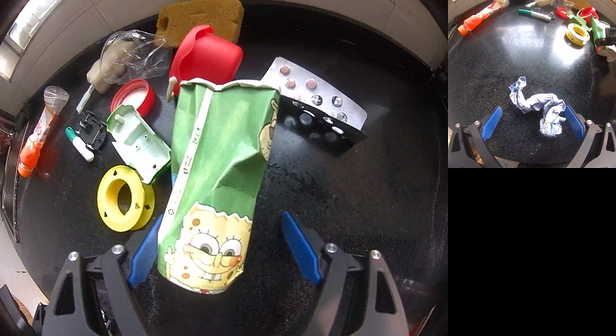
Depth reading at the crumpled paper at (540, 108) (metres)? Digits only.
0.101
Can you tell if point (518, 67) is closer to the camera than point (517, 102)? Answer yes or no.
No
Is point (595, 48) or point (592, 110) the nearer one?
point (592, 110)
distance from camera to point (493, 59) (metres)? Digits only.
0.132
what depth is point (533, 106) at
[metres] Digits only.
0.095
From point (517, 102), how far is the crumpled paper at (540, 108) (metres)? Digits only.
0.031
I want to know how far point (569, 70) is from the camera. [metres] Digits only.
0.125
